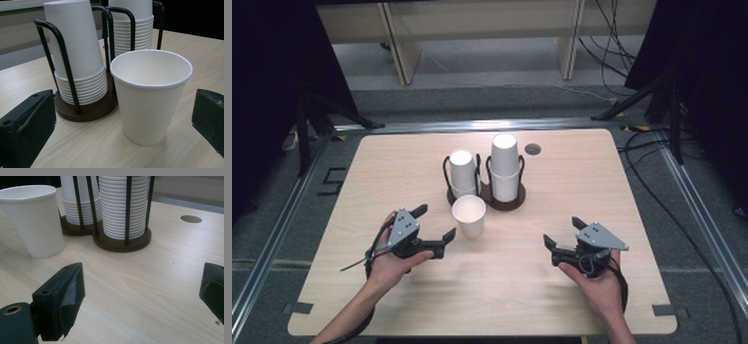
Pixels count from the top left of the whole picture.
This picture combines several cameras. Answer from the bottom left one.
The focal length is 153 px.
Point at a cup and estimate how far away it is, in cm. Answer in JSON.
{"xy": [32, 221], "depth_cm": 20.2}
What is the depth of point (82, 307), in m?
0.164
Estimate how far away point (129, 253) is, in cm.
24.1
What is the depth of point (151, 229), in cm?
31.2
